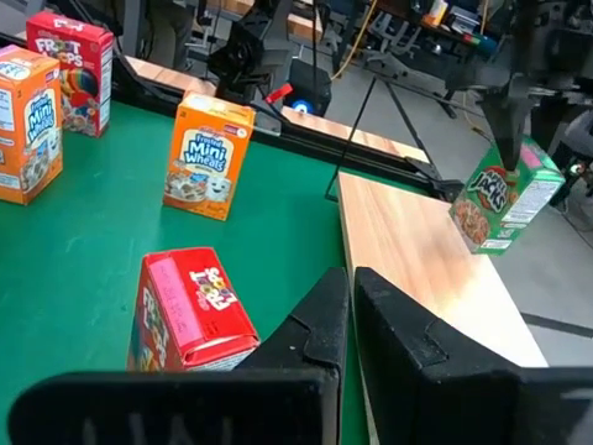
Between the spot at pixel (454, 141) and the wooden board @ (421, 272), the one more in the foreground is the wooden board @ (421, 272).
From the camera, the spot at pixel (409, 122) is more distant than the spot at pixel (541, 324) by 1.50m.
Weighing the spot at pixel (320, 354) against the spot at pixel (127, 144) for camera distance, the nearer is the spot at pixel (320, 354).
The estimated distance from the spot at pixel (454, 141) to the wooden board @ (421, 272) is 3.45m.
